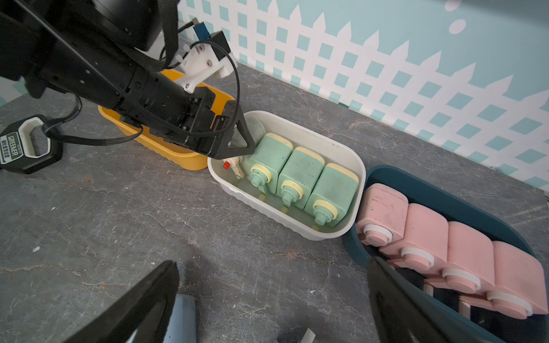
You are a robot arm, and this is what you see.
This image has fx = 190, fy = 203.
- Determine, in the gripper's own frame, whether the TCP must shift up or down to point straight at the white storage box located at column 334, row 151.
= down
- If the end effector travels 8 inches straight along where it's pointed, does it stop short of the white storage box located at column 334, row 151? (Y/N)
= Y
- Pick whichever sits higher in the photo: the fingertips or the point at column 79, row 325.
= the fingertips
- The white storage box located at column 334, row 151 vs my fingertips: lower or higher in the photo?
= higher
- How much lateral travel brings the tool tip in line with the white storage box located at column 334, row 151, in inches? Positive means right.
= 4.6
